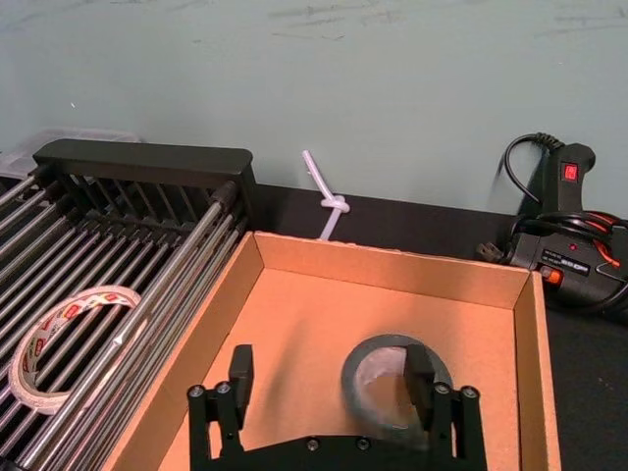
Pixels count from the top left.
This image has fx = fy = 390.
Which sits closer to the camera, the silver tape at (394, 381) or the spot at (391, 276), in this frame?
It looks like the silver tape at (394, 381) is nearer.
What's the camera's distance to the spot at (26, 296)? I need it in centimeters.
Roughly 32.9 centimeters from the viewpoint.
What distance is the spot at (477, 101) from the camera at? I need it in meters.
Estimated at 0.292 meters.
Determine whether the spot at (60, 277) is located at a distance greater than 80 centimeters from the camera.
nope
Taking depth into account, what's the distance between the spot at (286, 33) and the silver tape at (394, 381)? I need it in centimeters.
~26.8 centimeters
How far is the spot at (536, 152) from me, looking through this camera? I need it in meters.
Somewhere near 0.302 meters.
